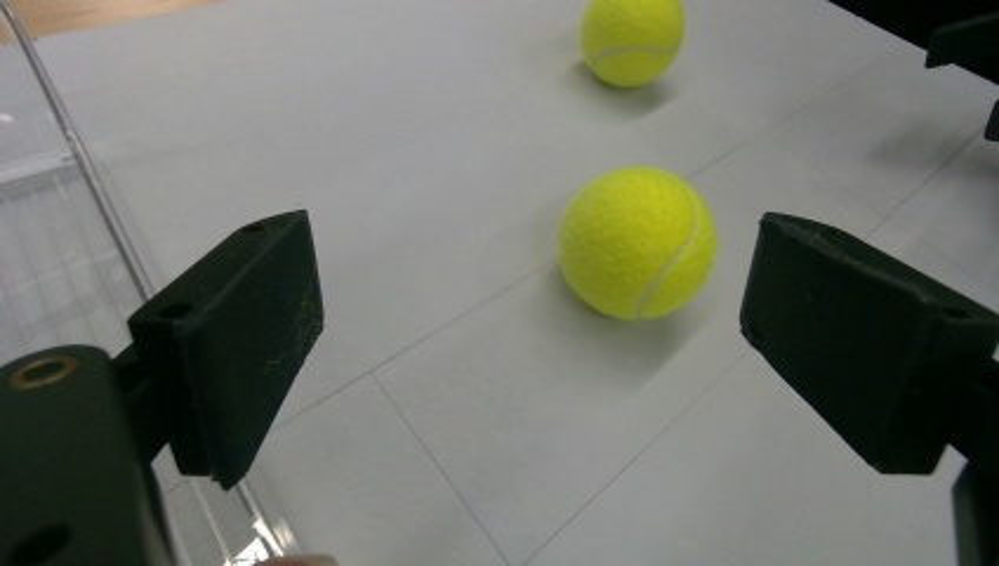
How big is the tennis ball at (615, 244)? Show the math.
Actual size ≈ 6.1 cm
Edge pixels: (561, 244), (715, 244)
Apparent size = 715 - 561 = 154 px
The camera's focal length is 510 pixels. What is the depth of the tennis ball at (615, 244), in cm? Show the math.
Depth = focal length * actual size / apparent size = 510 * 6.1 / 154 = 20.2 cm
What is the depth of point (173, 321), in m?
0.063
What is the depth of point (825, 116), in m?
0.372
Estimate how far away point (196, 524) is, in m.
0.166
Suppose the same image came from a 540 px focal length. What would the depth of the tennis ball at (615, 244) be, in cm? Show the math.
Depth = focal length * actual size / apparent size = 540 * 6.1 / 154 = 21.4 cm
